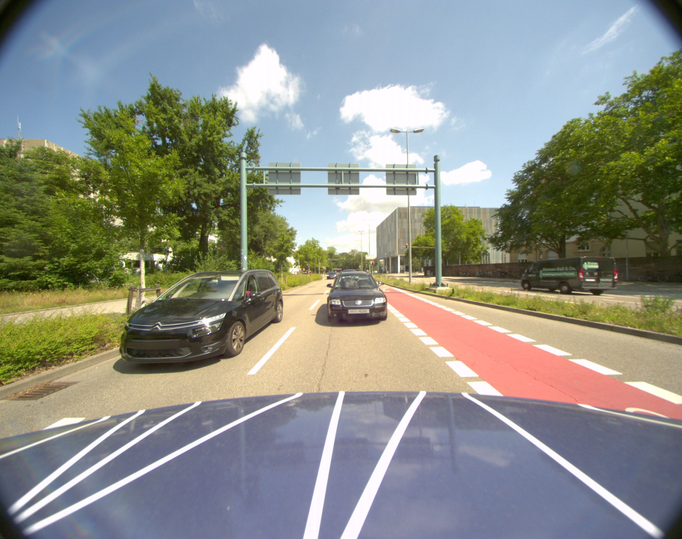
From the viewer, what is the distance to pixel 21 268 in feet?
37.4

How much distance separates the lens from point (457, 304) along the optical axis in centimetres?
995

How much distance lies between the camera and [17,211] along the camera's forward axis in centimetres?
1197

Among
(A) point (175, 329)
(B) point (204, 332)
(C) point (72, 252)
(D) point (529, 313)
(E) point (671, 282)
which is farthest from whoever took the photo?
(E) point (671, 282)

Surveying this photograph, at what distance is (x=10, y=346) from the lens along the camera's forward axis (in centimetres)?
366

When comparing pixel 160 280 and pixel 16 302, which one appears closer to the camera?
pixel 16 302

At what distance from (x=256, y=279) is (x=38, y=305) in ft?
33.3

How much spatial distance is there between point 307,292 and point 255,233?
63.7 feet

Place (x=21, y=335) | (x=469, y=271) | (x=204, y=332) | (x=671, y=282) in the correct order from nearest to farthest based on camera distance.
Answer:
(x=204, y=332), (x=21, y=335), (x=671, y=282), (x=469, y=271)

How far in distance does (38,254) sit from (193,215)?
11.1 m

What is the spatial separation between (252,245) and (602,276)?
121ft

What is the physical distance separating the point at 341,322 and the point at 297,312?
3790mm

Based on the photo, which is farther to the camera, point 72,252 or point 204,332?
point 72,252

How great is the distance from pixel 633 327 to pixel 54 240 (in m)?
21.5

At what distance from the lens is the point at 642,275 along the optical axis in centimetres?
2106

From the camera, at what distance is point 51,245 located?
469 inches

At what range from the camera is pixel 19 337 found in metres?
3.76

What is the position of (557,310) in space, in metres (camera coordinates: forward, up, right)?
(7.68, -1.21, 6.90)

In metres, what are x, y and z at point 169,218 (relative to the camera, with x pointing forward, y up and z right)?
(6.87, 1.54, -4.97)

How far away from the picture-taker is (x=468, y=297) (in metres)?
10.4

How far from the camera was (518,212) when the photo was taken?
2784cm

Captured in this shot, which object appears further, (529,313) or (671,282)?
(671,282)

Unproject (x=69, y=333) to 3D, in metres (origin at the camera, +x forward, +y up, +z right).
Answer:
(4.69, -1.19, -5.34)
